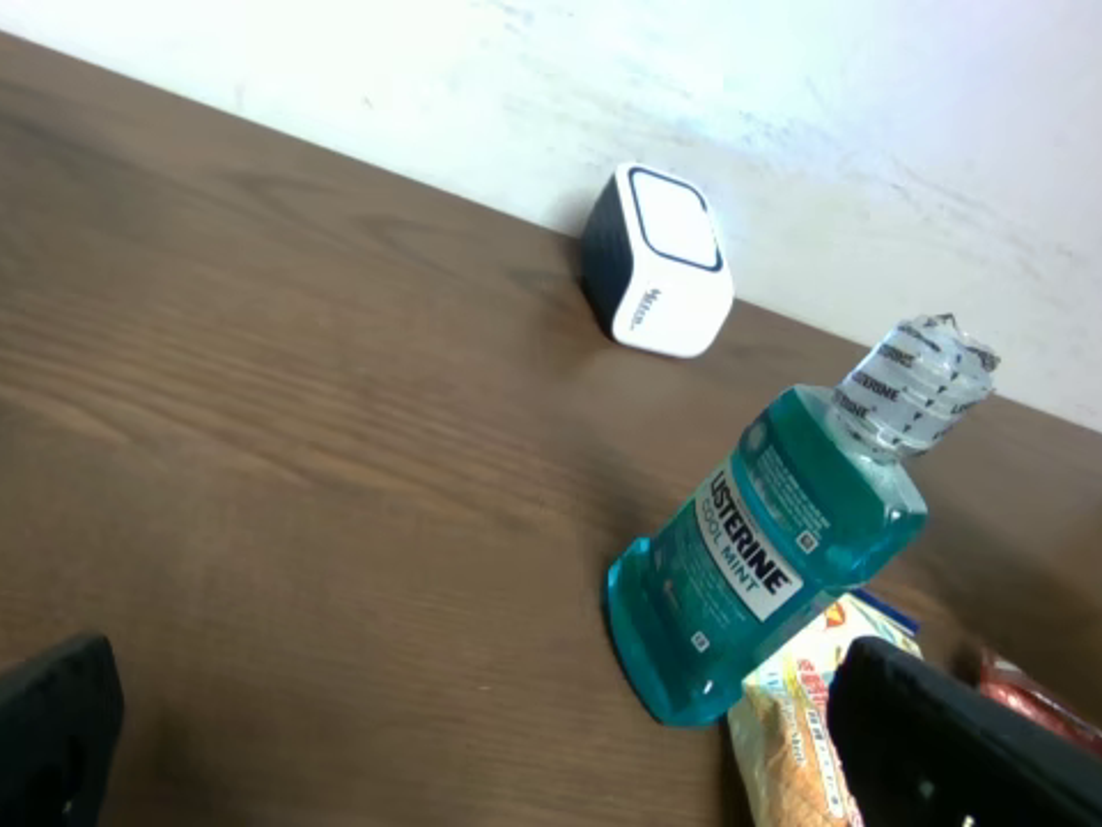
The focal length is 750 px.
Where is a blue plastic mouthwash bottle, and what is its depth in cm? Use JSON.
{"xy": [804, 508], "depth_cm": 24.2}
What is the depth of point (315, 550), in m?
0.295
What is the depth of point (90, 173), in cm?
42.3
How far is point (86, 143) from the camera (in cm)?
44.3
